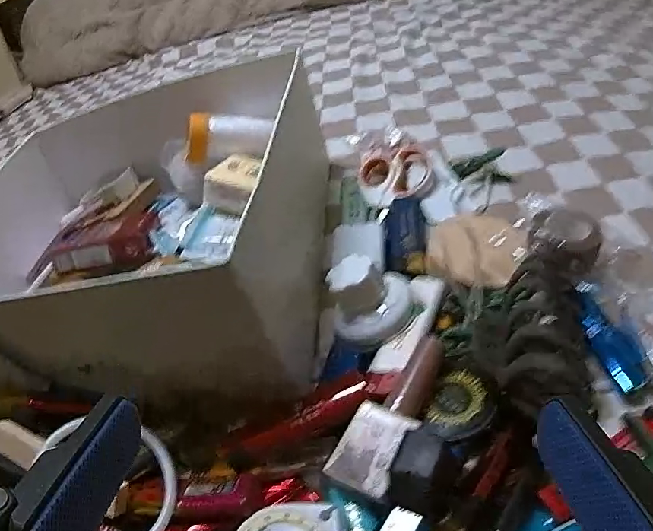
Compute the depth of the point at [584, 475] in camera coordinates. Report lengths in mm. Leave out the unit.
81

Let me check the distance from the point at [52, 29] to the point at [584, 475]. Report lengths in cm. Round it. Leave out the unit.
129

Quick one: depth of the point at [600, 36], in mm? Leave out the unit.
538

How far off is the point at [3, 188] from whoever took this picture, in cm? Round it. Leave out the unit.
38

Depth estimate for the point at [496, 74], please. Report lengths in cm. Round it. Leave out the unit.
50

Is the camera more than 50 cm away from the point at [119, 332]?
nope

